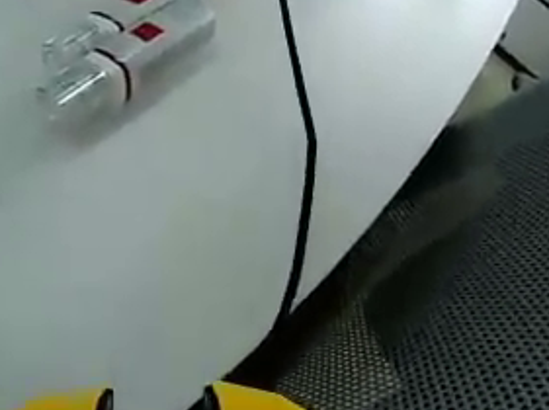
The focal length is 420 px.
Q1. How much greater is the camera distance to the spot at (364, 12) than to the spot at (237, 235)? Answer in inches.
A1. That's about 5.8 in.

Q2. Give the depth of the spot at (190, 18) relative to the camera. Answer in inches.
A2. Close to 8.9 in.

Q3. The spot at (444, 280) is less than 4 in from camera, true? (Y/N)
A3. N.

Q4. Need depth of the spot at (96, 352) from the camera. Answer in inches.
A4. Roughly 5.6 in from the viewpoint.

Q5. Can you tell if the spot at (84, 129) is more than 4.4 in away from the camera? (Y/N)
A5. Y.

Q6. Depth estimate for the spot at (219, 403), please. Answer in inches.
A6. That's 3.9 in.

Q7. Roughly how far is the spot at (237, 235) from the spot at (444, 280) in the actual scene? Answer in inches.
A7. It comes to 4.4 in.

